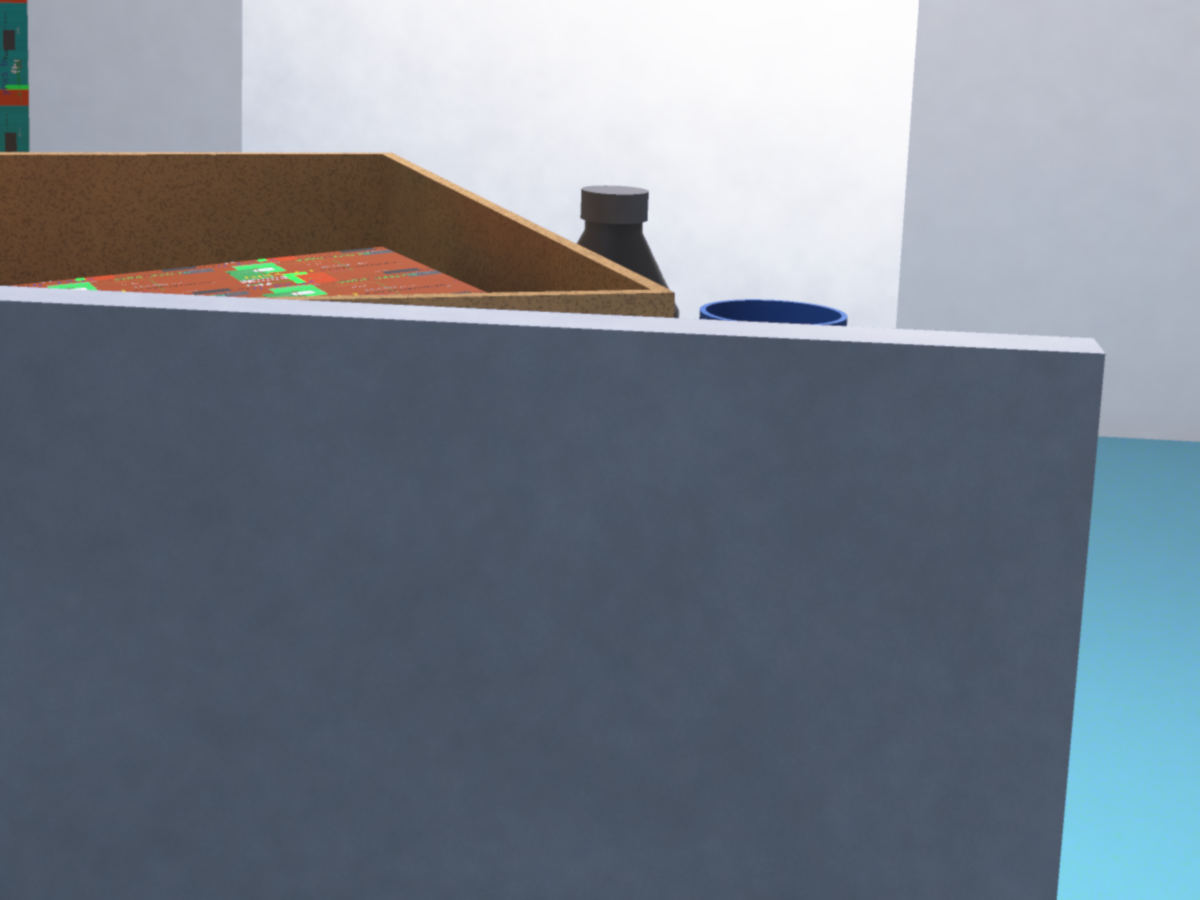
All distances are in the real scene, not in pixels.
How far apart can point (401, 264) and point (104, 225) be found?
0.22 m

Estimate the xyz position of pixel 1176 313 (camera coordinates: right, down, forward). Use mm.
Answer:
(1066, -252, 4544)

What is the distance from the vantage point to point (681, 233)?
2605 millimetres

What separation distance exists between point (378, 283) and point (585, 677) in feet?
1.25

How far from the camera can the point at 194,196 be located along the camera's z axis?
1.19 metres

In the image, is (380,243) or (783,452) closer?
(783,452)

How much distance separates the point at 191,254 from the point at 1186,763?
1.99m

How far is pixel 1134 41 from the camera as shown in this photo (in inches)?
174.70

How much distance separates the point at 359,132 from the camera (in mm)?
2598

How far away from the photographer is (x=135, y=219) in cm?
118.1

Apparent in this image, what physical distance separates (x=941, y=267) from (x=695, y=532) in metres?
4.00

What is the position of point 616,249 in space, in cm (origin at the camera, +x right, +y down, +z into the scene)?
(0.7, -8.8, 107.4)

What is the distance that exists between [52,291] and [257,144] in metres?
2.01

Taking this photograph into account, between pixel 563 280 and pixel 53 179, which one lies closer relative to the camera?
pixel 563 280

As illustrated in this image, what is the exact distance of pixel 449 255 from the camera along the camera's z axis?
1105 millimetres

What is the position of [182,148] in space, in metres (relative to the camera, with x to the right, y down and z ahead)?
(-0.784, -0.566, 4.611)

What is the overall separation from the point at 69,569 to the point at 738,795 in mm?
181

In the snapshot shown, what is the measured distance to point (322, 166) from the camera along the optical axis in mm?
1205

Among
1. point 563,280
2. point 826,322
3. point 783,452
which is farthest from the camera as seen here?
point 826,322

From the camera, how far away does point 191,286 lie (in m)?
1.00

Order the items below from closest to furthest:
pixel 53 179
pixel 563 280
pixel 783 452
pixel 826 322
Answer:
pixel 783 452, pixel 563 280, pixel 53 179, pixel 826 322

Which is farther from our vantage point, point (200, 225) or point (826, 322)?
point (826, 322)

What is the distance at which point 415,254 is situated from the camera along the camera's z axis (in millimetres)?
1161
